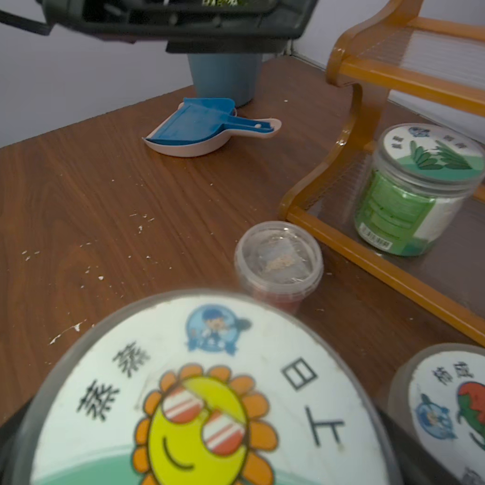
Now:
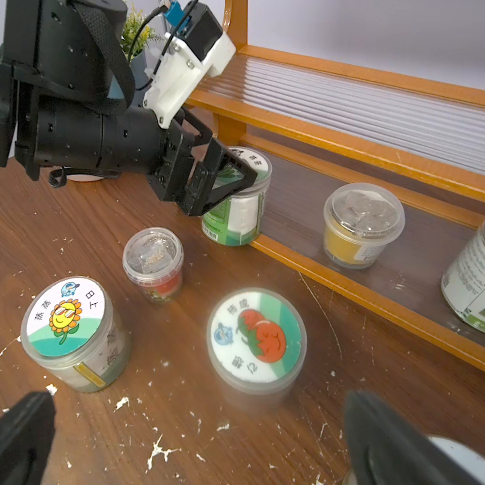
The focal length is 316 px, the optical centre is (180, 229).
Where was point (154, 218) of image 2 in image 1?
[258, 213]
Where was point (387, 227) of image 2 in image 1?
out of view
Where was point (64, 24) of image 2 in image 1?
moved
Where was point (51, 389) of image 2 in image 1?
hidden
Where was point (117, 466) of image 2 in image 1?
out of view
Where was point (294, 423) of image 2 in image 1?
out of view
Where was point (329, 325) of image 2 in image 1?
out of view
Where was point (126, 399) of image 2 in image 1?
hidden
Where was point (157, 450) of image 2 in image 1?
out of view
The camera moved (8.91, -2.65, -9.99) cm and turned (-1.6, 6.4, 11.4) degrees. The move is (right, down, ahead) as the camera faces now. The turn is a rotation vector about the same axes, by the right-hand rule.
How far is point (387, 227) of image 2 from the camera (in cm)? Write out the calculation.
Match in image 1: out of view, so can't triangulate
Estimated depth ≈ 34.1 cm
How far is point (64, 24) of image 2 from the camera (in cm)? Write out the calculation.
Match in image 1: it moved, so can't triangulate
Estimated depth ≈ 20.0 cm
